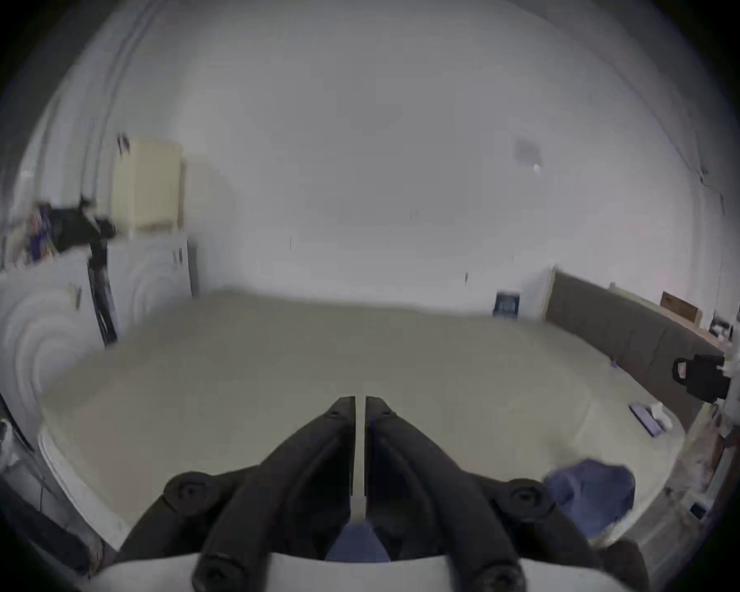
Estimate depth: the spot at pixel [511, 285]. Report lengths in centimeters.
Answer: 122.4 cm
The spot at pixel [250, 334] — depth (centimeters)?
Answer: 73.3 cm
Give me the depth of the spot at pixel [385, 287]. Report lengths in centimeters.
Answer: 122.1 cm
